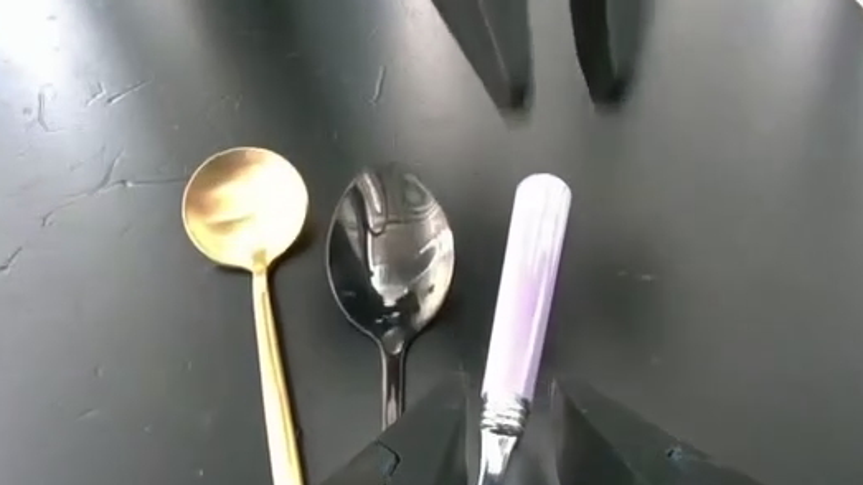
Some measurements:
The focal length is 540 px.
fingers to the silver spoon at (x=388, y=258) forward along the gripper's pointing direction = 4 centimetres
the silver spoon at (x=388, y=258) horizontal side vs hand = Left
